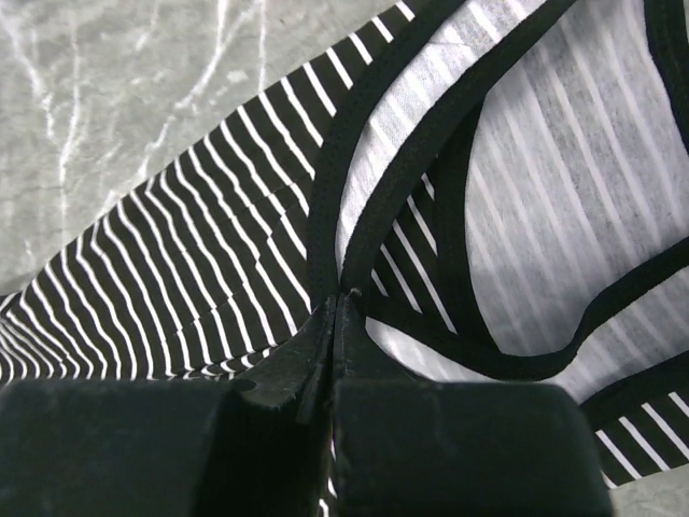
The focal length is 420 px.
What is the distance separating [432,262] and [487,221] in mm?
26

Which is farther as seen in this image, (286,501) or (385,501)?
(286,501)

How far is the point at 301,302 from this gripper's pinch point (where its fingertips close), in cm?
3.5

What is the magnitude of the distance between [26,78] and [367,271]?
198mm

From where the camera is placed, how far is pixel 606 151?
144 mm

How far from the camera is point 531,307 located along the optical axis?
6.31 inches

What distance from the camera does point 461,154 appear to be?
15.6cm

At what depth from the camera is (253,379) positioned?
79 millimetres

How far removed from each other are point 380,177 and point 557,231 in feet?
0.22

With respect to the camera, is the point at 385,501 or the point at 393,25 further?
the point at 393,25

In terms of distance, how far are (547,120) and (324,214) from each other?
8.7cm

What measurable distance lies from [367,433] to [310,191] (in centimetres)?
14.6

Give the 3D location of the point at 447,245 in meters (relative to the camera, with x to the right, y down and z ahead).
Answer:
(0.036, -0.004, 0.161)

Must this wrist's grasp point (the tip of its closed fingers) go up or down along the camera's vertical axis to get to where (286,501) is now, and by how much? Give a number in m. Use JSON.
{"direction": "down", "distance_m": 0.018}

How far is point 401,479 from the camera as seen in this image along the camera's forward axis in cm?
2.9

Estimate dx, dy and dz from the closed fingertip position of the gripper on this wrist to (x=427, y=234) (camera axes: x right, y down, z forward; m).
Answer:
(0.034, -0.027, 0.013)

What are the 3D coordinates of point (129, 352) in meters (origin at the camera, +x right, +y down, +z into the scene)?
(-0.115, 0.050, 0.216)

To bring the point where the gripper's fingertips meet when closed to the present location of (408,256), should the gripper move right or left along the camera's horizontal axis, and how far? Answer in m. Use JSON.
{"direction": "right", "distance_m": 0.027}

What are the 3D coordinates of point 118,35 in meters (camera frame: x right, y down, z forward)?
(-0.107, -0.101, 0.191)

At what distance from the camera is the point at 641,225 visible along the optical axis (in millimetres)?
147

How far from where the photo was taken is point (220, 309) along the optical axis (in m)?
0.19

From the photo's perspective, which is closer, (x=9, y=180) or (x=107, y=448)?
(x=107, y=448)

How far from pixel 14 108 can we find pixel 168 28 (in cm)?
9.9

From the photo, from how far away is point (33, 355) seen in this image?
0.24 meters

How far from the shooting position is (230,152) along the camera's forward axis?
0.599ft

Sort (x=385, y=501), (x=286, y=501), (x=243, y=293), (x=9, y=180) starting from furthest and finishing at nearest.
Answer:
(x=9, y=180) → (x=243, y=293) → (x=286, y=501) → (x=385, y=501)

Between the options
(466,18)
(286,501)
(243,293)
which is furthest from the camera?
(243,293)
